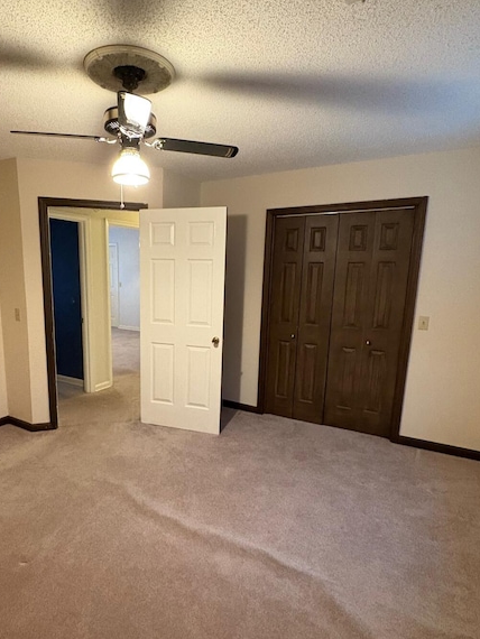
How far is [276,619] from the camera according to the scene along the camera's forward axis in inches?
63.1

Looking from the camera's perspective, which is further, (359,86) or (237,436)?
(237,436)

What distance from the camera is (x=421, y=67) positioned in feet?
6.07

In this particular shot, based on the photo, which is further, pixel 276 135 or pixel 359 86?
pixel 276 135

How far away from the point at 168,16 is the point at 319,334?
2776mm

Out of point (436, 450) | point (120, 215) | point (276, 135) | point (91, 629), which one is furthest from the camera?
point (120, 215)

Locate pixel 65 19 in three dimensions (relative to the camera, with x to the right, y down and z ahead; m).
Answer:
(-0.65, -1.09, 1.39)

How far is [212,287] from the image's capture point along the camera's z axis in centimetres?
329

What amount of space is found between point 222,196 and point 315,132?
1.46 metres

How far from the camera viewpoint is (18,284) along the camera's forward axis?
10.3 ft

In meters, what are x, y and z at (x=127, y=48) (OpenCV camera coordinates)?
(-0.47, -1.10, 1.57)

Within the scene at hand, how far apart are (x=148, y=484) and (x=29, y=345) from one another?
1.65 meters

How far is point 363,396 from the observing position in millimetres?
3571

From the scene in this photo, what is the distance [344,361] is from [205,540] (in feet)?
6.94

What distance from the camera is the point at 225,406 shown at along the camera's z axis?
417 centimetres

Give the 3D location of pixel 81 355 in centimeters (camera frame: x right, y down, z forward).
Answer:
(-196, 46, 445)

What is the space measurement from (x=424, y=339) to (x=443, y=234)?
0.82 m

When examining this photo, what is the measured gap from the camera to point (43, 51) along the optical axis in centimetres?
158

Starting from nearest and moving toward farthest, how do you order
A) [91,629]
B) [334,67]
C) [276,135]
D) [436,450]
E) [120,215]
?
[91,629], [334,67], [276,135], [436,450], [120,215]

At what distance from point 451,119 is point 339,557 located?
257 cm

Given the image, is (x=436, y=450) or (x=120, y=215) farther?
(x=120, y=215)

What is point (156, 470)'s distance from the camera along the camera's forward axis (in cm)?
271

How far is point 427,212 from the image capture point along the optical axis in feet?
10.5
